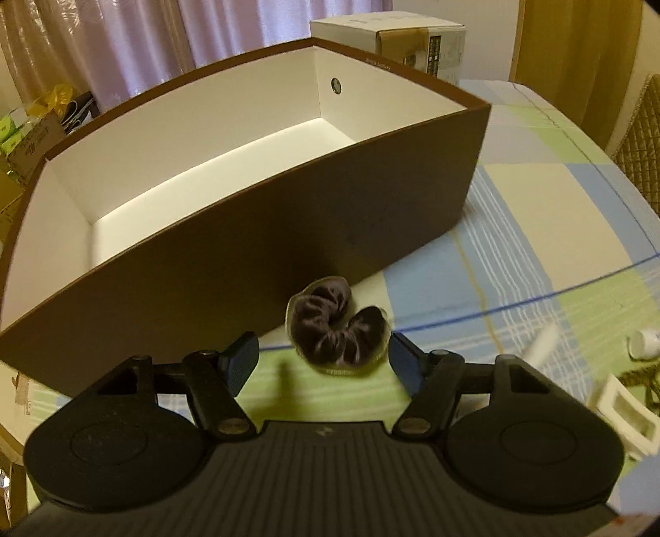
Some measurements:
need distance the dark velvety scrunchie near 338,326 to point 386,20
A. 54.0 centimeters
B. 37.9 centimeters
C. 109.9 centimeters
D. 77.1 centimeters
B.
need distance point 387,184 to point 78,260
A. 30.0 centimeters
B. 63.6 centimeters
A.
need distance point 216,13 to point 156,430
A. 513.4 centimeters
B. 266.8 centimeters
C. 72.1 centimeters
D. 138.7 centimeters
D.
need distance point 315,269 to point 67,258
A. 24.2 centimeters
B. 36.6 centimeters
A.
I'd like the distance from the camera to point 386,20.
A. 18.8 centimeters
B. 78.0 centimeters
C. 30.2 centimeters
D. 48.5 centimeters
C.
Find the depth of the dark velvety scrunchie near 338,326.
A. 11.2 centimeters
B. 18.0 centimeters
B.
